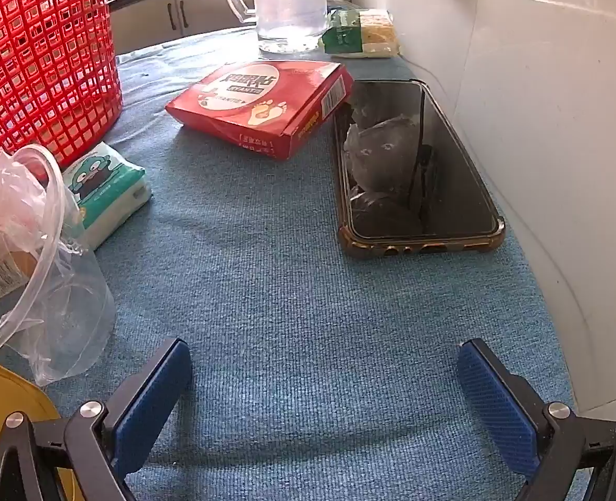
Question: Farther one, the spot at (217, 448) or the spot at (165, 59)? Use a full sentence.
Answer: Seen from the camera, of the spot at (217, 448) and the spot at (165, 59) the further one is the spot at (165, 59).

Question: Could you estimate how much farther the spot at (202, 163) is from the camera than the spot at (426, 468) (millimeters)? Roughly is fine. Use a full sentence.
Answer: Measured from the camera, the spot at (202, 163) sits behind the spot at (426, 468) by 97 millimeters.

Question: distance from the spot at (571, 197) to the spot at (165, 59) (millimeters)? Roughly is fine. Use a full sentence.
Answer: A straight line from the spot at (571, 197) to the spot at (165, 59) would be 470 millimeters long.

